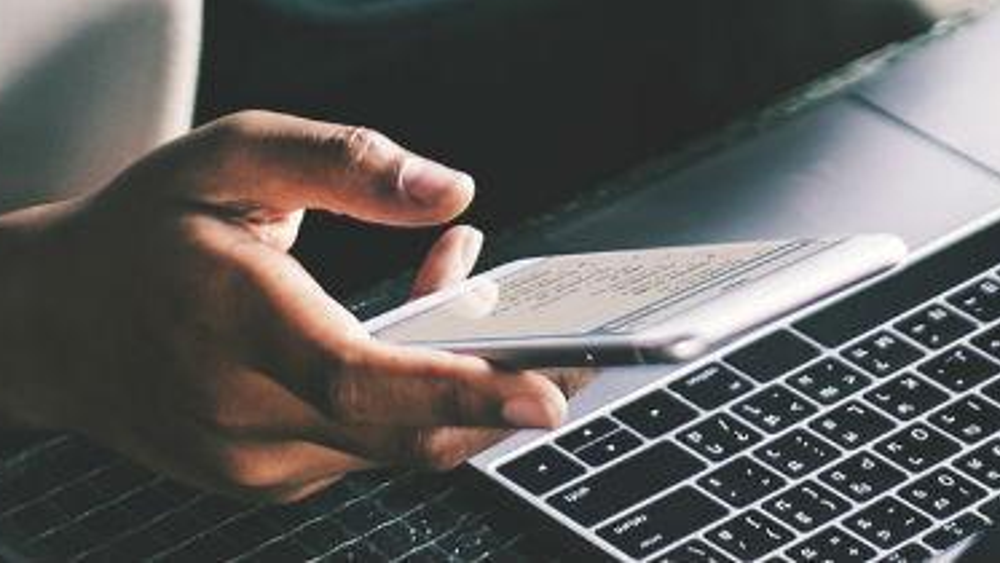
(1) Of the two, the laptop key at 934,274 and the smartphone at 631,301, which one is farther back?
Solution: The laptop key.
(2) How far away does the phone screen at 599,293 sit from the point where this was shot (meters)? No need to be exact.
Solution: 1.01 meters.
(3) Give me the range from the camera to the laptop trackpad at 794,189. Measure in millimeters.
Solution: 1186 millimeters.
